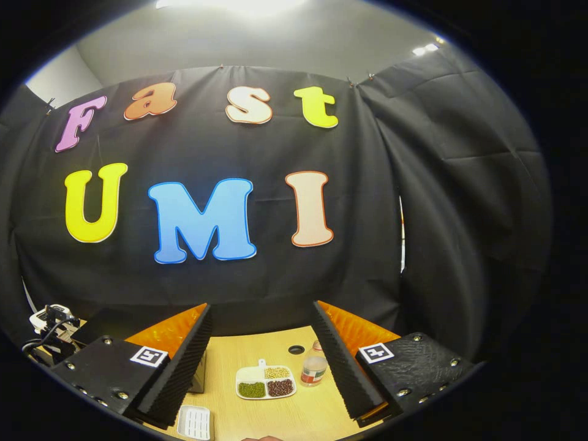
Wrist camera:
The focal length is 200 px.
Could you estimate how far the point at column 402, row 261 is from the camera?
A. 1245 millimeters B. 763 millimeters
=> B.
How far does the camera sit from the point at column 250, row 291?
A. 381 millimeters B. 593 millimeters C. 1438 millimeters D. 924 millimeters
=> B.
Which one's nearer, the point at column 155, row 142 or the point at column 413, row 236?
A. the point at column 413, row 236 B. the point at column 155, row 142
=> B.
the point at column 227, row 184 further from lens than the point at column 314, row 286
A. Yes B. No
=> B.
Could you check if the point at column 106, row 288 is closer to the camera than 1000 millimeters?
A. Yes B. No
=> A.
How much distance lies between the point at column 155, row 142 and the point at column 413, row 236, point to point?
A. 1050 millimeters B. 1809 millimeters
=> A.
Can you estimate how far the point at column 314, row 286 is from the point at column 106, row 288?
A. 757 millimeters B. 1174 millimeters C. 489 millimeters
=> A.
